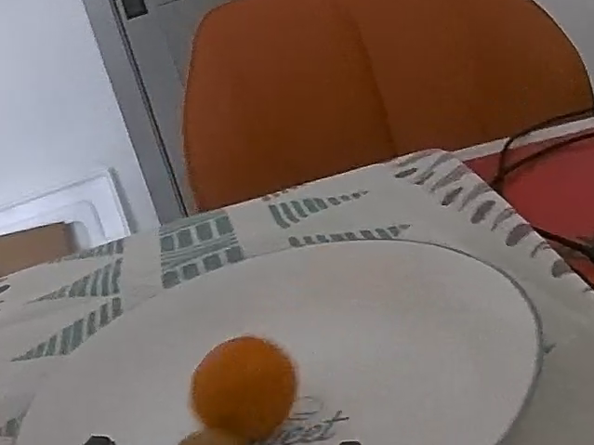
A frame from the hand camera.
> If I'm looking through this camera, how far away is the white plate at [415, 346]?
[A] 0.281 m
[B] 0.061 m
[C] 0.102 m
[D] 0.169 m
[A] 0.281 m
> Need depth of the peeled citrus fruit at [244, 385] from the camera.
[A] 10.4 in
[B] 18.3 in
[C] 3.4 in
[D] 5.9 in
[A] 10.4 in
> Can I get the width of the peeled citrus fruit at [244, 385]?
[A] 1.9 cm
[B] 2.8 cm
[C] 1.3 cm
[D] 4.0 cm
[D] 4.0 cm
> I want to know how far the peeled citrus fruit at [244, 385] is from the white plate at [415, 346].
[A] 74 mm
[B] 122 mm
[A] 74 mm
